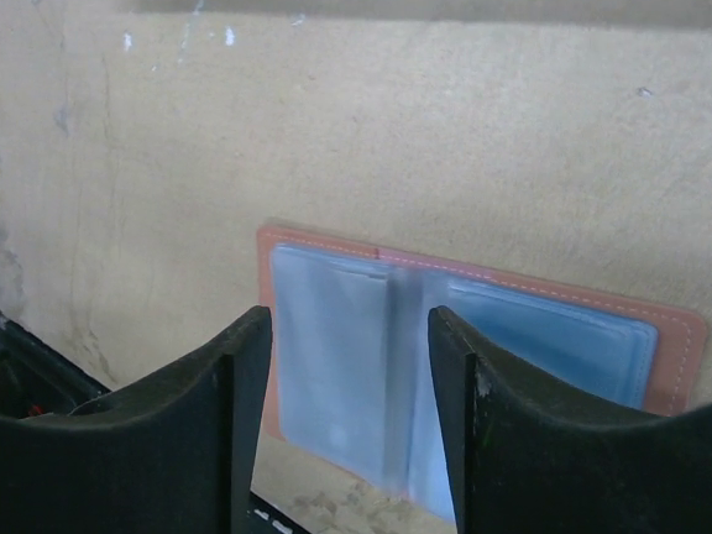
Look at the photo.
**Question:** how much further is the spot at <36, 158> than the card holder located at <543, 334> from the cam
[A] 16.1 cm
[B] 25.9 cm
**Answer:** A

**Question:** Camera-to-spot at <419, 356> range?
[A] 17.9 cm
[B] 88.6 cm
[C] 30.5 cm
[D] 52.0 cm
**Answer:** A

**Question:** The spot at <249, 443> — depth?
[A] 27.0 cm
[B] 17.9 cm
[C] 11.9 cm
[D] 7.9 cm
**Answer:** C

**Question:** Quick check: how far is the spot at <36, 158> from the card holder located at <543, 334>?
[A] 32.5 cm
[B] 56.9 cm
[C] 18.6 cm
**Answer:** A

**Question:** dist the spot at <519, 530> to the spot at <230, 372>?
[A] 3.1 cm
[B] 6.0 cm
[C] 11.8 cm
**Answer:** B

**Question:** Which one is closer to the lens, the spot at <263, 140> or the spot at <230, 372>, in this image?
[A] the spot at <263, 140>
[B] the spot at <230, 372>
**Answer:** B

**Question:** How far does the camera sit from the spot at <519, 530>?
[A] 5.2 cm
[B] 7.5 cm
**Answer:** B

